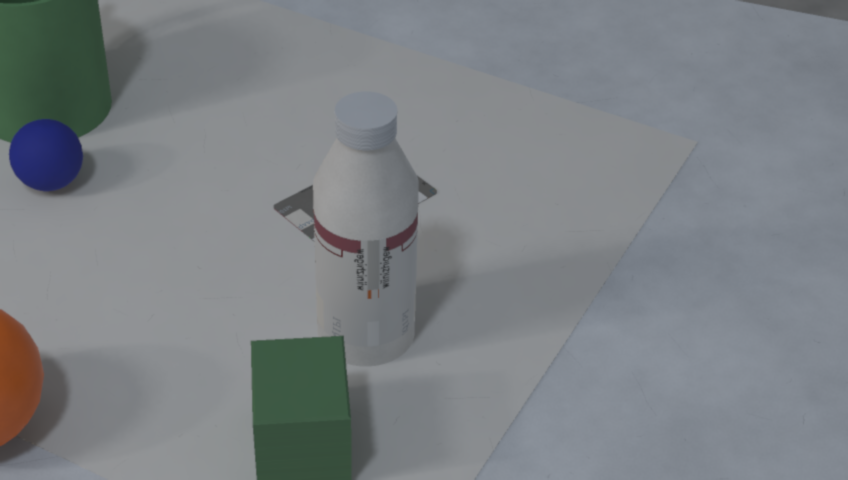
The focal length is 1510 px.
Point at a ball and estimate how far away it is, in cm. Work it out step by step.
Location: (46, 155)
Edges: (9, 155), (82, 155)
Size in the image = 82 - 9 = 73 px
Physical size ~ 4.1 cm
Distance = focal length * physical size / size in the image = 1510 * 4.1 / 73 = 84.8 cm
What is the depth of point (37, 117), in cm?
92.4
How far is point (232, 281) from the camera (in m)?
0.850
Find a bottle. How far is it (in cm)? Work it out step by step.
Location: (366, 233)
Edges: (314, 229), (417, 229)
Size in the image = 417 - 314 = 103 px
Physical size ~ 5.2 cm
Distance = focal length * physical size / size in the image = 1510 * 5.2 / 103 = 76.2 cm
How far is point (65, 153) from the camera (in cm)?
88.2
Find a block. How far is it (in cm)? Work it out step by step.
Location: (301, 409)
Edges: (252, 410), (349, 407)
Size in the image = sqrt((349 - 252)**2 + (410 - 407)**2) = 97 px
Physical size ~ 4.6 cm
Distance = focal length * physical size / size in the image = 1510 * 4.6 / 97 = 71.6 cm
